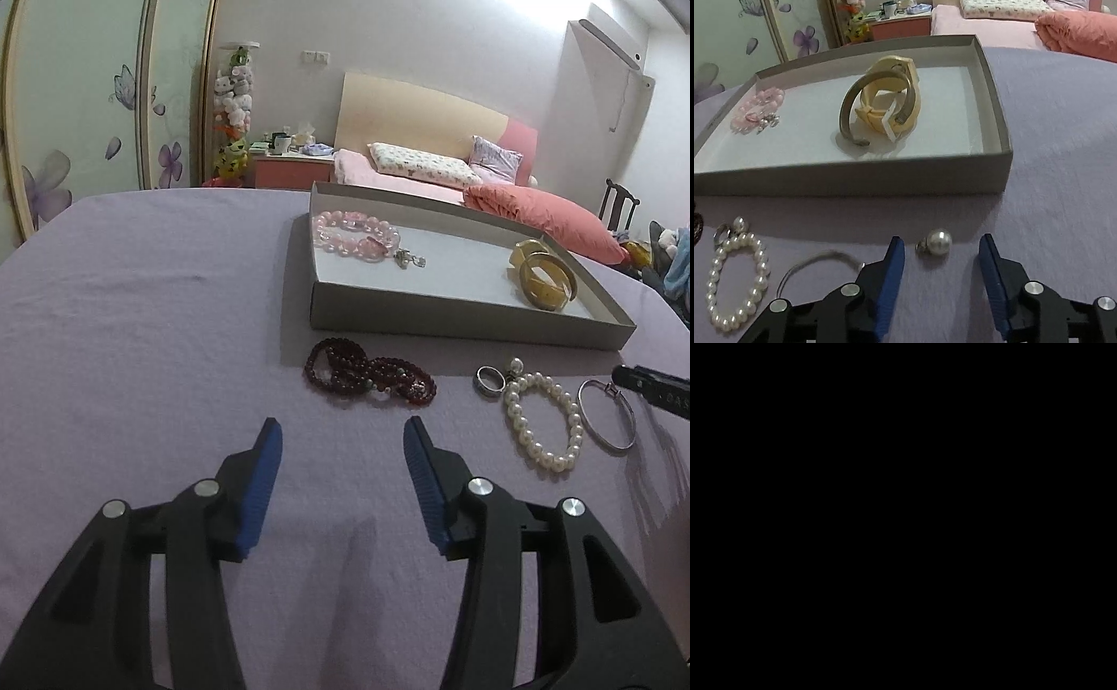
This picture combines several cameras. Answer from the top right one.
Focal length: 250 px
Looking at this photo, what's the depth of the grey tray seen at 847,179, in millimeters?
about 147 mm
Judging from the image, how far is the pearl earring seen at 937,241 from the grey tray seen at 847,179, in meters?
about 0.065 m
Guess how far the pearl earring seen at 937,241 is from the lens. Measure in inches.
about 4.9 in
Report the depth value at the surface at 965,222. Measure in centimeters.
about 13.7 cm
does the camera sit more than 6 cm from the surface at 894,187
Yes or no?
yes
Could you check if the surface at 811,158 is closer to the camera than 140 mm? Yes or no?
no
